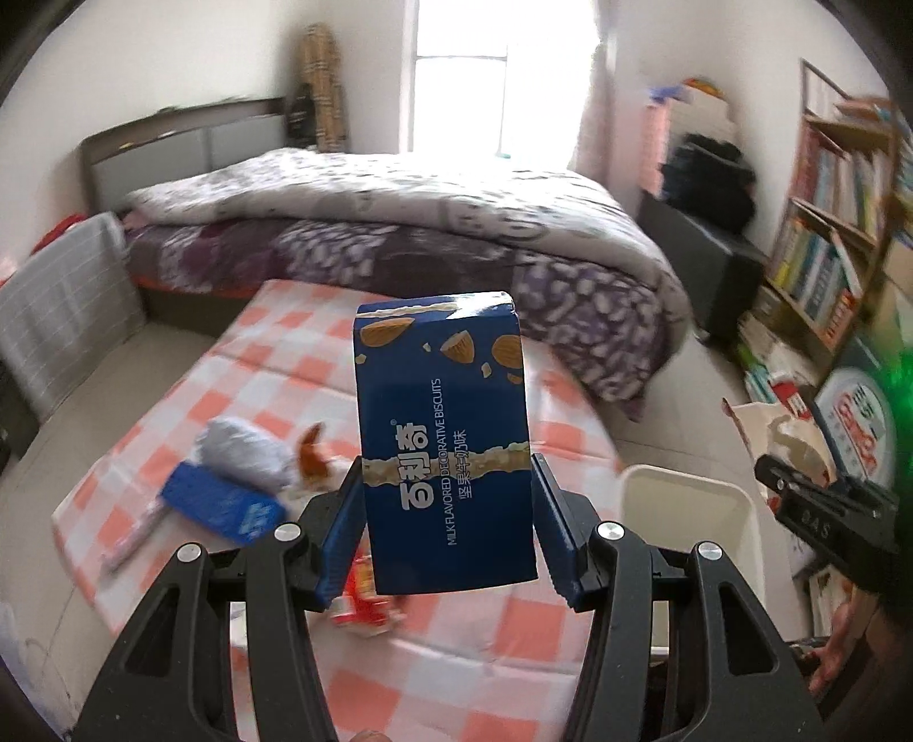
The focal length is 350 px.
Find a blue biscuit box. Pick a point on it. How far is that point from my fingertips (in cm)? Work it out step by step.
Where the fingertips would meet: pixel (449, 470), depth: about 13.1 cm
Blue biscuit box: pixel (442, 440), depth: about 10.6 cm
Ahead = object depth - fingertip depth = 10.6 - 13.1 = -2.5 cm
Right of the fingertips: about -0.2 cm
Down from the fingertips: about -1.6 cm
Total distance = sqrt(ahead^2 + right^2 + down^2) = sqrt((-2.5)^2 + (-0.2)^2 + (-1.6)^2) = 3.0 cm
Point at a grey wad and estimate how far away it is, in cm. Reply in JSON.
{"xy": [242, 451], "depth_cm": 29.0}
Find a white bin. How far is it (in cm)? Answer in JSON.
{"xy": [690, 514], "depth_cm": 36.1}
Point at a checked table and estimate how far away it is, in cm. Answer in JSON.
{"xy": [239, 354], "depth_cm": 48.3}
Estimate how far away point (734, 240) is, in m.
0.989
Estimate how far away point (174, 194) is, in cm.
95.5
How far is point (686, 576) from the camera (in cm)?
5.9
